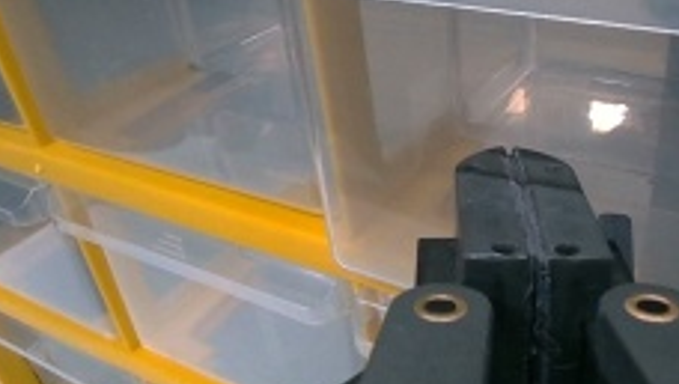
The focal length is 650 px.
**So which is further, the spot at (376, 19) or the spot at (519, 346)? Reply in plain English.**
The farther one is the spot at (376, 19).

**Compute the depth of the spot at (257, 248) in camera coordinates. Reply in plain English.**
I'd say 0.180m.

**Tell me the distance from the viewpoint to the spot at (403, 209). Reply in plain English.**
It's 0.150m away.

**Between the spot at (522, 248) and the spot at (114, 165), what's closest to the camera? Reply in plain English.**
The spot at (522, 248) is closest.

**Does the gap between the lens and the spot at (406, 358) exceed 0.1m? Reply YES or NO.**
NO

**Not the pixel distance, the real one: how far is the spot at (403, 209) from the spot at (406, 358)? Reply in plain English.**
Looks like 0.086m.

